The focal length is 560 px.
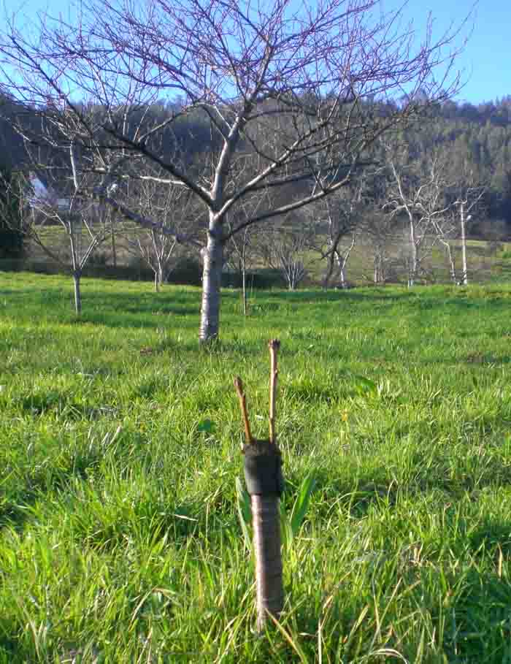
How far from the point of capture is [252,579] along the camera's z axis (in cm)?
159

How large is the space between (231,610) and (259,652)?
0.47 feet

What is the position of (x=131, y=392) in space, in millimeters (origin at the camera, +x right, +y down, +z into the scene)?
(-860, 421, 3889)

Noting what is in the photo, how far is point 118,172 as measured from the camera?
676 cm

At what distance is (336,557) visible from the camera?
1.69 meters

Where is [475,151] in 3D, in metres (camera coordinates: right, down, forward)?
(23.52, -19.27, 59.78)

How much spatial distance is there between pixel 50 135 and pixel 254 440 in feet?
19.7

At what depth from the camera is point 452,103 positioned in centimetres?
714

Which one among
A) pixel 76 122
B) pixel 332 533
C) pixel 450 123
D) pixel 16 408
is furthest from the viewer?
pixel 450 123

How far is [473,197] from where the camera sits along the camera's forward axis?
138ft

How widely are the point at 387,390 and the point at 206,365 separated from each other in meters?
1.72

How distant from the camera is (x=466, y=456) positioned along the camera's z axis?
8.84 ft

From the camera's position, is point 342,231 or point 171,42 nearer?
point 171,42

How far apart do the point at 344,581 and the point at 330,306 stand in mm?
12420

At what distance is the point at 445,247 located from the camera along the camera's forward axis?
58.2m

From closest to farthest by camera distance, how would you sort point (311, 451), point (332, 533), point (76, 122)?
point (332, 533) → point (311, 451) → point (76, 122)

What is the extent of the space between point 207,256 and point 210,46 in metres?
2.11

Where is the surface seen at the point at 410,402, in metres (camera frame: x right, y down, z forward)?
(1.00, 0.45, 3.62)

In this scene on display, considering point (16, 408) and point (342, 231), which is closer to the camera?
point (16, 408)

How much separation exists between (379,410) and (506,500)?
1.24 metres

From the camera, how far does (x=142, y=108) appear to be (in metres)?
6.62

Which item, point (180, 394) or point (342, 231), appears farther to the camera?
point (342, 231)

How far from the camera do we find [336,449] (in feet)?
9.14
